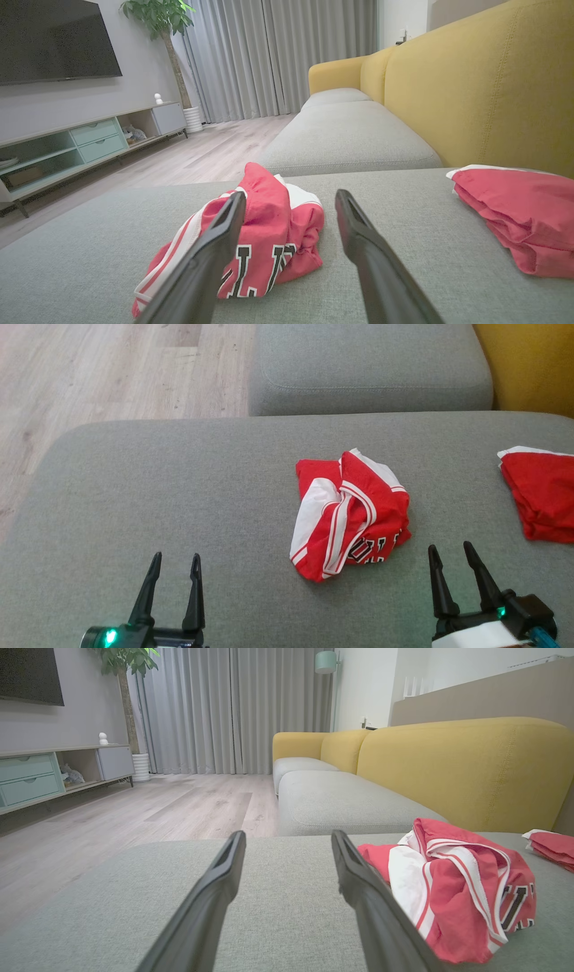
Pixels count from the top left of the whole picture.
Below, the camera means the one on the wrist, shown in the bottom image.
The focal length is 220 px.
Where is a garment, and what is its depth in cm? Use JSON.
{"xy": [457, 891], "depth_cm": 22.7}
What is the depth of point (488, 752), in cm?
67.0
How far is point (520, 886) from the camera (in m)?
0.212
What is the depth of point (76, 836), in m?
1.314
